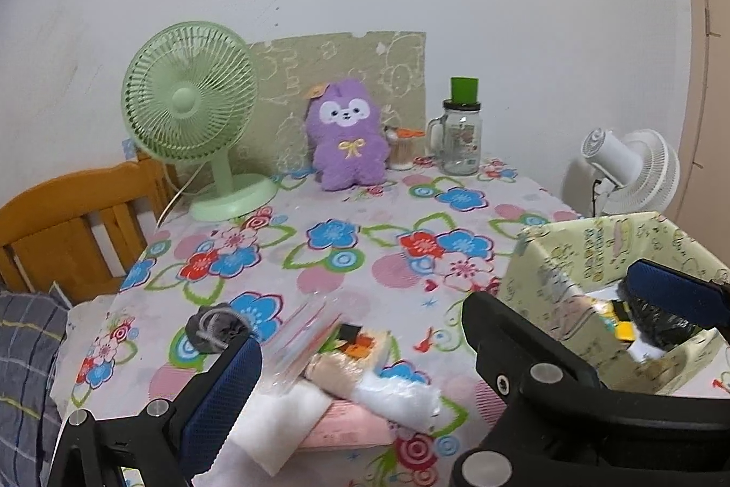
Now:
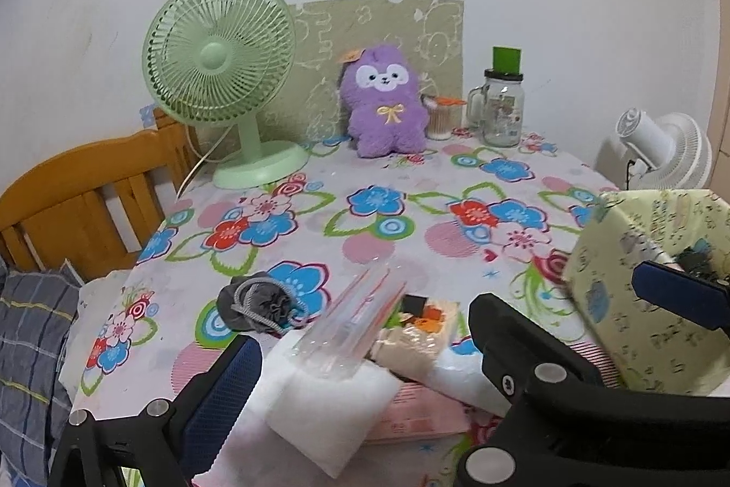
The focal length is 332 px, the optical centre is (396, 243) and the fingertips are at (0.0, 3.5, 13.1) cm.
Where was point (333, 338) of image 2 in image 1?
[269, 361]
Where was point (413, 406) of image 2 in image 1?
[343, 420]
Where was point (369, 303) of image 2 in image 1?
[305, 332]
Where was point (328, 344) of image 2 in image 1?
[267, 366]
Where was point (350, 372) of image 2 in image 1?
[285, 390]
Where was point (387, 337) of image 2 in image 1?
[318, 361]
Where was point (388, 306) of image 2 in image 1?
[321, 334]
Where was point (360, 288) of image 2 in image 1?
[298, 319]
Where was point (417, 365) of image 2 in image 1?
[342, 386]
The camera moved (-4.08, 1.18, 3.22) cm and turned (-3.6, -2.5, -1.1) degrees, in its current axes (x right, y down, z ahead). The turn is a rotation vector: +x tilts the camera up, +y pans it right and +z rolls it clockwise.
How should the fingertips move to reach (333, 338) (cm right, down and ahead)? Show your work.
Same point in image 1: (269, 361)
Lens distortion: too large to triangulate
Depth: about 18.0 cm
Right of the camera: about -3.6 cm
Down from the camera: about 5.4 cm
Offset = (right, down, depth) - fingertips = (-3.6, 5.4, 18.0) - (0.0, 3.5, 13.1) = (-3.6, 1.9, 4.9) cm
Between the fingers? no
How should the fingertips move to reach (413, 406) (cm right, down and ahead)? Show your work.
Same point in image 1: (343, 420)
Lens distortion: too large to triangulate
Depth: about 18.2 cm
Right of the camera: about 1.1 cm
Down from the camera: about 9.8 cm
Offset = (right, down, depth) - fingertips = (1.1, 9.8, 18.2) - (0.0, 3.5, 13.1) = (1.1, 6.3, 5.1) cm
Between the fingers? no
